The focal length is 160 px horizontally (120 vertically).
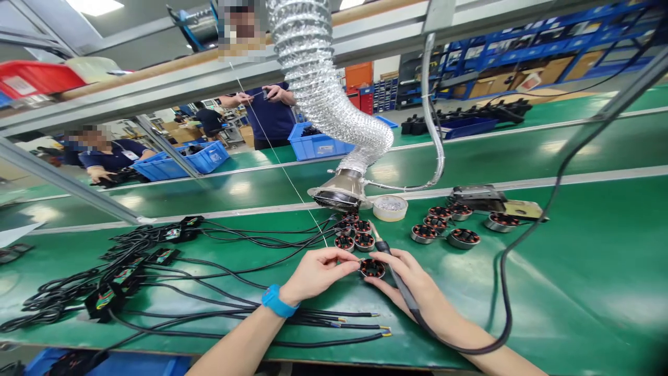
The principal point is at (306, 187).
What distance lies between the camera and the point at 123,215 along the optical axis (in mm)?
680

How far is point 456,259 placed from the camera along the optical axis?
13.15 inches

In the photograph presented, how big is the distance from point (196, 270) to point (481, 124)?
1343 millimetres

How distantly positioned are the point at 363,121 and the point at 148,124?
3.201ft

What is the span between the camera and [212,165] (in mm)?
1093

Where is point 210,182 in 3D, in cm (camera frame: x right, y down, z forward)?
(-62.5, -4.7, 106.9)

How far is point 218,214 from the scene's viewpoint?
643 mm

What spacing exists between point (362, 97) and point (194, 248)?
4369 millimetres

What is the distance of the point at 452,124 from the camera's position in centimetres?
83.4

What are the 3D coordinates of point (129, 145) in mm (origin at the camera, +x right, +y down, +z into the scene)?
(-1553, -490, 1426)

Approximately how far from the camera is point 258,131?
127.1 centimetres

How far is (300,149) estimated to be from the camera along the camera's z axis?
870 mm

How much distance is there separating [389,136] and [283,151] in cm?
92.9

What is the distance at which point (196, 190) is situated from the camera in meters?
1.146

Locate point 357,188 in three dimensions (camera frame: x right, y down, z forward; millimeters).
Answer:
(139, 2, 442)

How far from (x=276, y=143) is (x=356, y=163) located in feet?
2.837

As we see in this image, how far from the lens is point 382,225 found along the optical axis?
43.5cm
